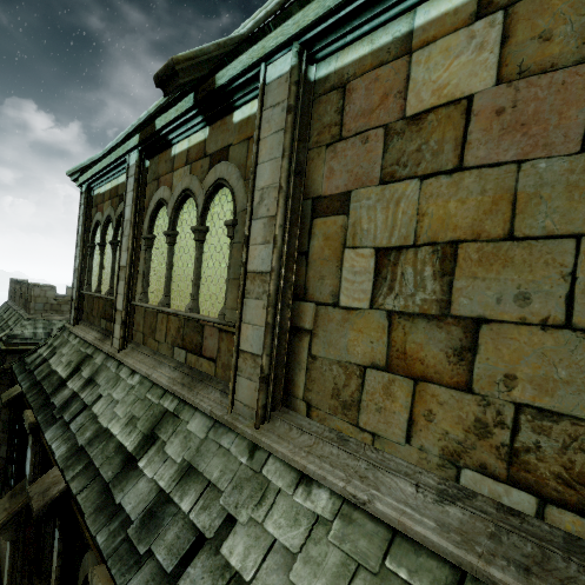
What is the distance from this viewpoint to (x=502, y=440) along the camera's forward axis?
2.35 m

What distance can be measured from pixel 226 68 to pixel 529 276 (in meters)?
4.13

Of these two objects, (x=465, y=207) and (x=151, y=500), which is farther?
(x=151, y=500)

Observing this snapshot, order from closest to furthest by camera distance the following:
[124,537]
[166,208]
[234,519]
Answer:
[234,519] < [124,537] < [166,208]

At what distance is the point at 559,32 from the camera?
7.74ft

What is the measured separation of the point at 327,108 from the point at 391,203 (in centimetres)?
128

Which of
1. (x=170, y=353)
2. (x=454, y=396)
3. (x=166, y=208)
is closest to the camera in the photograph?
(x=454, y=396)

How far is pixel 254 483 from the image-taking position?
10.9ft

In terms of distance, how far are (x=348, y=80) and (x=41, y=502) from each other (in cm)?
606

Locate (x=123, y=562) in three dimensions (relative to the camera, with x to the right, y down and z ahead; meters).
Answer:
(-1.59, 2.53, 3.34)

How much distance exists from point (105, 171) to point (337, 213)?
7.23m

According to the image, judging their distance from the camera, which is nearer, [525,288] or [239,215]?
[525,288]

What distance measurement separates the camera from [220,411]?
419cm

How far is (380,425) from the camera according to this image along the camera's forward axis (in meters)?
2.95

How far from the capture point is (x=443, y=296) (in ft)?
8.86

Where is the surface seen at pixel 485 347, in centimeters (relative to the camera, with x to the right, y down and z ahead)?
(121, 35, 247)

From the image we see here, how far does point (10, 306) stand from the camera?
2825cm

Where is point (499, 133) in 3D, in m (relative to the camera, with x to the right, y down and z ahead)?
(1.31, -1.01, 2.54)

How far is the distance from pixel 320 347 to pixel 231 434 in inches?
54.6

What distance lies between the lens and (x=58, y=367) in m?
8.14

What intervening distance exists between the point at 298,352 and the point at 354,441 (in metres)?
0.98

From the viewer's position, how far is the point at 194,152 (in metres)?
5.64

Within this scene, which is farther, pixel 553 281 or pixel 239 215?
pixel 239 215
